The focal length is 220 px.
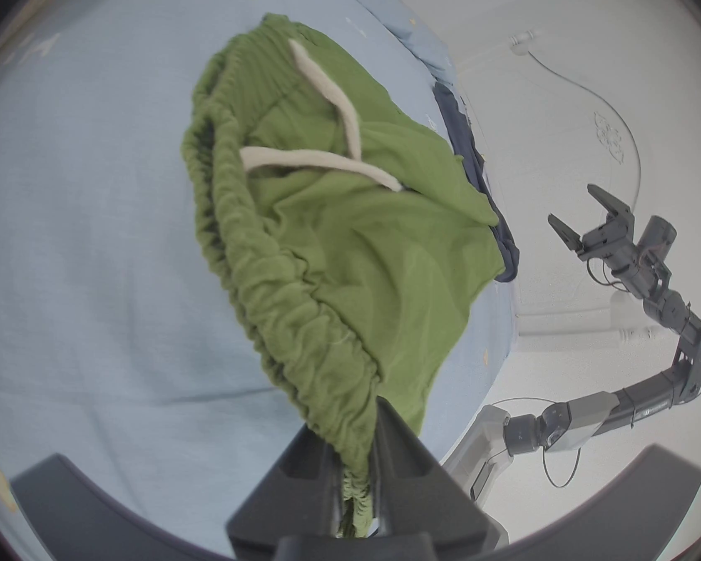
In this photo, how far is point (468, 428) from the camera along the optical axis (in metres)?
0.325

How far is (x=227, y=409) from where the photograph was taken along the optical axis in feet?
0.266

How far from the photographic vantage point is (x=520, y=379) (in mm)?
468

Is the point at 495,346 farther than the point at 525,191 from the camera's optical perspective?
No

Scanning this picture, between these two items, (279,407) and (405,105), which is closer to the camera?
(279,407)

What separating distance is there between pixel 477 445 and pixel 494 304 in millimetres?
328

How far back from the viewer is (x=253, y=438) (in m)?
0.086

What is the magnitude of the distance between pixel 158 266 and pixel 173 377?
0.046 meters

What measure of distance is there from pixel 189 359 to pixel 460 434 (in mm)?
389

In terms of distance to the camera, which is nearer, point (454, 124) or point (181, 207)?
point (181, 207)

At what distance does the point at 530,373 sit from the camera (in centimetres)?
48.3

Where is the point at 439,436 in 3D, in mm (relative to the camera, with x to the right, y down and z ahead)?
(111, 197, 221)

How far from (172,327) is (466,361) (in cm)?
34.8

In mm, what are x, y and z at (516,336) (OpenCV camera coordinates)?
(611, 205, 652)

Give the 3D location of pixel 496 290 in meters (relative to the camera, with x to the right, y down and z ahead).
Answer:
(0.396, 0.027, 0.513)

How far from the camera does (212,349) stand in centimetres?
8.3

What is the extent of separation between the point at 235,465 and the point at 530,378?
71.5cm

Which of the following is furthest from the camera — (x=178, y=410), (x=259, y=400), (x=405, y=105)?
(x=405, y=105)

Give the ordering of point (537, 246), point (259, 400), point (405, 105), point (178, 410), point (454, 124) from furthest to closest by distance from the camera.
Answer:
point (537, 246) → point (454, 124) → point (405, 105) → point (259, 400) → point (178, 410)

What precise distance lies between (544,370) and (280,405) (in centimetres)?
76.3

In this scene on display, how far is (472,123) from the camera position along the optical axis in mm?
768

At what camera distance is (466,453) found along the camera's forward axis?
28.0 centimetres

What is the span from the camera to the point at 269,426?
0.305 feet
